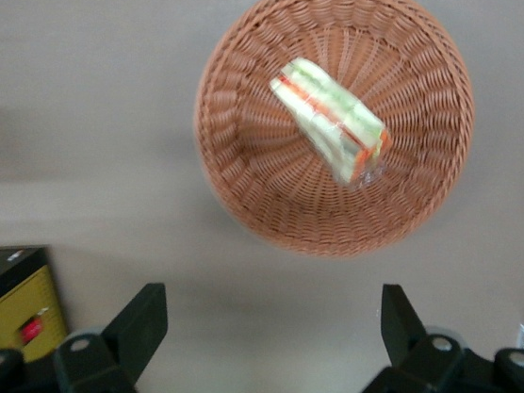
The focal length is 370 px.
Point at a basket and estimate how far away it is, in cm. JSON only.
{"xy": [237, 175], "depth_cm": 42.1}
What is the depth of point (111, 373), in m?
0.086
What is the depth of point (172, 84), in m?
0.425
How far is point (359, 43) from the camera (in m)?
0.403
